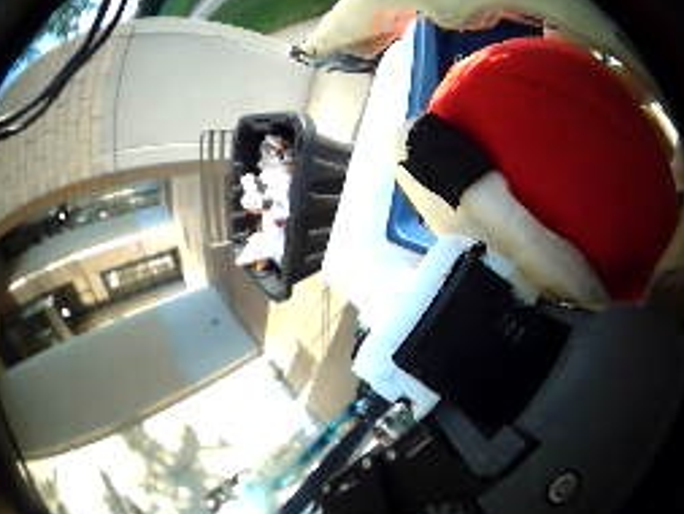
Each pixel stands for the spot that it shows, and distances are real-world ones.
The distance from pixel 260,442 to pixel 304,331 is 1.73 meters.
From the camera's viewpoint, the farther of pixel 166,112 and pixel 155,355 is pixel 155,355.
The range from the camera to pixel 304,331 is 2.04 meters.
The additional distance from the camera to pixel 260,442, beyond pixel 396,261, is 1.56 meters.
